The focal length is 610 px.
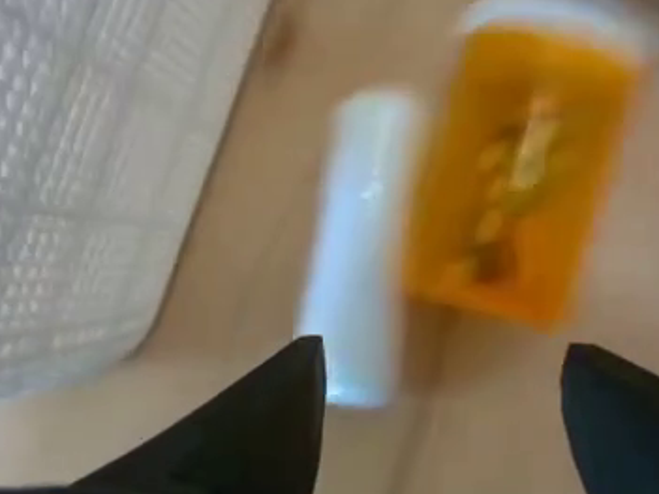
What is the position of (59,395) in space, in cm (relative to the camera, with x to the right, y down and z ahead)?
(-8.5, 4.7, 20.0)

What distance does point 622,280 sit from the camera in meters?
0.161

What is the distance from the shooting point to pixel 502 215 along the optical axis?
15.9 centimetres

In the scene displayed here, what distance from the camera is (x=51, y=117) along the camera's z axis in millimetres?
113

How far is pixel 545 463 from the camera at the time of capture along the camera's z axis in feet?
0.532

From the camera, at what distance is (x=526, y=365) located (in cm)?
16.6

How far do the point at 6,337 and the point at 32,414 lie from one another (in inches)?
3.54

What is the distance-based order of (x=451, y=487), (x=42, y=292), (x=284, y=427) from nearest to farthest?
1. (x=284, y=427)
2. (x=42, y=292)
3. (x=451, y=487)

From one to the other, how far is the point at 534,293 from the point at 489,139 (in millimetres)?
43

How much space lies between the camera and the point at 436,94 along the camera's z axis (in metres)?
0.179

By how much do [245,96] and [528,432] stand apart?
0.131 m

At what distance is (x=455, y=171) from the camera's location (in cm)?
16.2

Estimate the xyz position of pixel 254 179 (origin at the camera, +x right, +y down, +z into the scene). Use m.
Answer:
(-0.022, -0.021, 0.191)

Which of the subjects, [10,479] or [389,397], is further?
[10,479]

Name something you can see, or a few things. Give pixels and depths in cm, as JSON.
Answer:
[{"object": "orange pill bottle", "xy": [522, 177], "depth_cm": 15.8}, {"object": "small white tube", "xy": [353, 252], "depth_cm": 15.7}]

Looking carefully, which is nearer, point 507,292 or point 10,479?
point 507,292

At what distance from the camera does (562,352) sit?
0.537 ft

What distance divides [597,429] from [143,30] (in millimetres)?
115
